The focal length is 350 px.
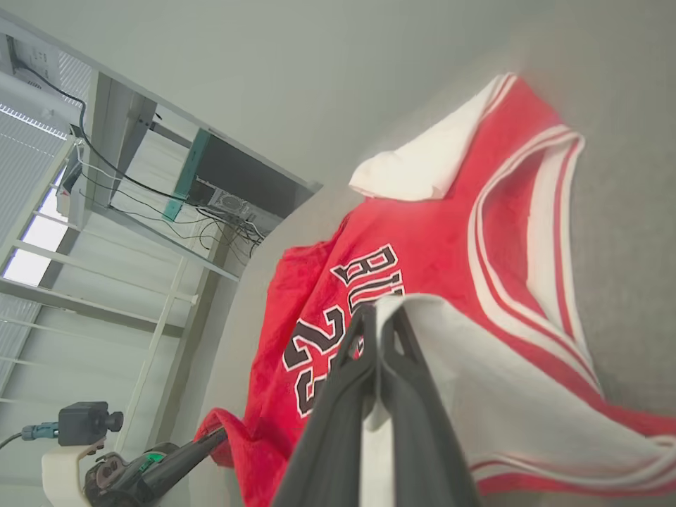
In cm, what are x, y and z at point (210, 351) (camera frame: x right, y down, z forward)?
(-57.5, 44.6, 163.2)

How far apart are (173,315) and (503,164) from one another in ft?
5.854

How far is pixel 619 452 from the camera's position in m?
0.099

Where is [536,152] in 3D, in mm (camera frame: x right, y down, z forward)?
(114, -58, 188)

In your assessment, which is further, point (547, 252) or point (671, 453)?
point (547, 252)

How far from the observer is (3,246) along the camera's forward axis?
142.6 centimetres

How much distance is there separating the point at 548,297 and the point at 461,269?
51 mm

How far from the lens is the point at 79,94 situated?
2.729 ft

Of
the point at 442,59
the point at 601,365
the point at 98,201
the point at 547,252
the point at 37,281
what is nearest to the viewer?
the point at 601,365

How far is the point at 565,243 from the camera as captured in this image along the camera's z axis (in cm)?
15.5

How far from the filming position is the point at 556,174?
0.173m

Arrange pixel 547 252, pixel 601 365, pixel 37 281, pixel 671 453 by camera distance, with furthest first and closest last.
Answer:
pixel 37 281 → pixel 547 252 → pixel 601 365 → pixel 671 453

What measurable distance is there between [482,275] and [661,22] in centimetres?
16.2

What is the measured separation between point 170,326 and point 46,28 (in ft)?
4.483

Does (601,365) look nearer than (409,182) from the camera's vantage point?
Yes

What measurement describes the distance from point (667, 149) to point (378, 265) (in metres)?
0.190

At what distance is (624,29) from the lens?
0.174 meters

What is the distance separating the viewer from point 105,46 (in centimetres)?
61.0

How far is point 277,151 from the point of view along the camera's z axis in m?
0.774

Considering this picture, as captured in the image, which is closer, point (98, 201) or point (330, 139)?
point (330, 139)

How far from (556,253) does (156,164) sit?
1.800m

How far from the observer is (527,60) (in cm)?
23.2

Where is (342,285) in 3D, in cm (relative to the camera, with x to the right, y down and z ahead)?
(0.5, 2.9, 31.3)
